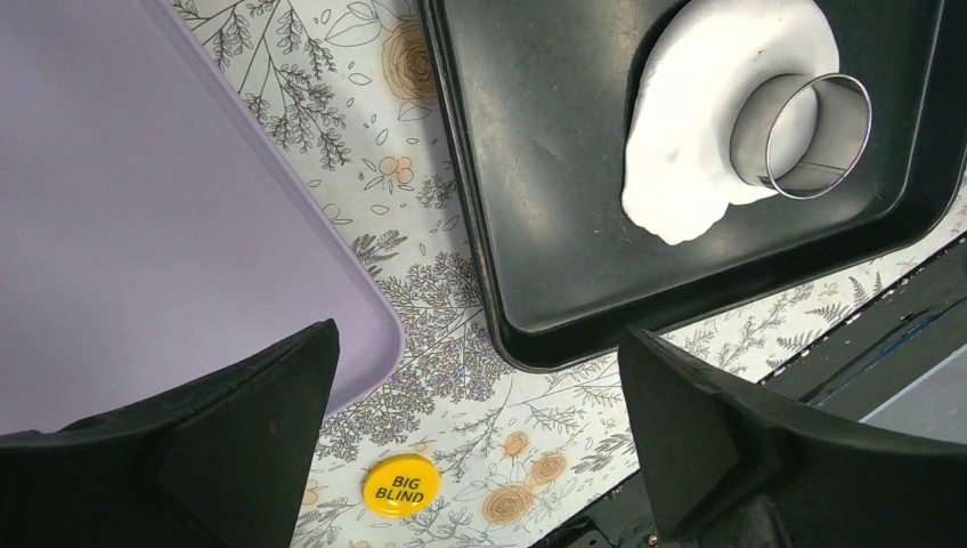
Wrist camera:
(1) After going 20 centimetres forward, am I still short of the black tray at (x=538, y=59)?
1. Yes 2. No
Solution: 2. No
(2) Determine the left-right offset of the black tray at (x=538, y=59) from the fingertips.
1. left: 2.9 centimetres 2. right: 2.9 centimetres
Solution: 2. right: 2.9 centimetres
